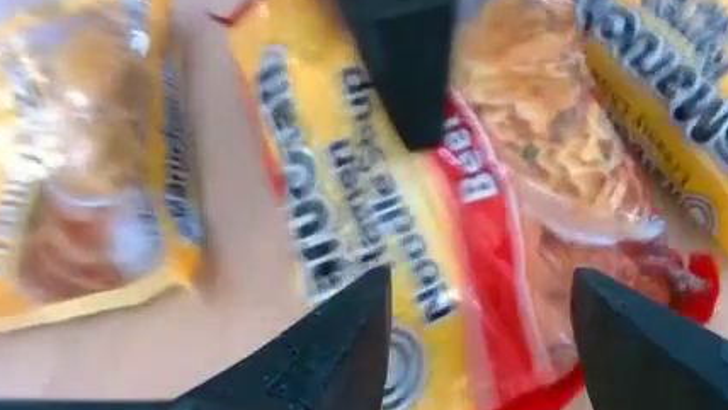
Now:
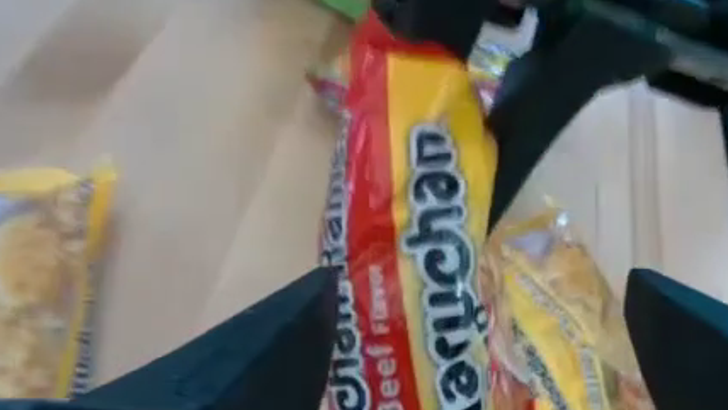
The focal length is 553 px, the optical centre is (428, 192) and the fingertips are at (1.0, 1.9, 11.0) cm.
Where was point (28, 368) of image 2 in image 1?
[109, 158]
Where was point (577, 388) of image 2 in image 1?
out of view
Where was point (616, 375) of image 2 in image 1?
out of view
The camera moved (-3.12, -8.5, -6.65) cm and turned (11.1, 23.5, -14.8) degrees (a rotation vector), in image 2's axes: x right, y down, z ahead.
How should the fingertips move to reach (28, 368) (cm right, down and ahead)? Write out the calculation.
Match in image 1: (109, 158)
Lens distortion: small
With the camera's turn undone = (109, 158) rotated by (-11.1, -23.5, 14.8) degrees = (-292, 121)
Shift in x = -292 - 28 = -320 px
Pixels from centre = -292 - 428 = -720 px
Depth = (focal length × move right - pixels from centre × move ahead) / shift = (553 × (-3.12) - (-720) × (-6.65)) / (-320) = (-1725.36 - 4788) / (-320) = -6513.36 / (-320) = 20.4 cm
Right of the camera ≈ -15.0 cm
Down from the camera ≈ 6.6 cm
From the fingertips = (right, down, depth) - fingertips = (-15.0, 6.6, 20.4) - (1.0, 1.9, 11.0) = (-16.0, 4.7, 9.4) cm
Between the fingers? no
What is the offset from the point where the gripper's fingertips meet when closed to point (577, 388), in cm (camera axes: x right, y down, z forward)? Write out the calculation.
Match in image 1: out of view, so can't triangulate
Depth ≈ 26.8 cm
Right of the camera = (x - centre x) × depth / focal length = (577 - 428) × 26.8 / 553 = 7.2 cm
Down from the camera = (y - centre y) × depth / focal length = (388 - 192) × 26.8 / 553 = 9.5 cm
From the fingertips = (right, down, depth) - fingertips = (7.2, 9.5, 26.8) - (1.0, 1.9, 11.0) = (6.2, 7.6, 15.8) cm
Between the fingers? no
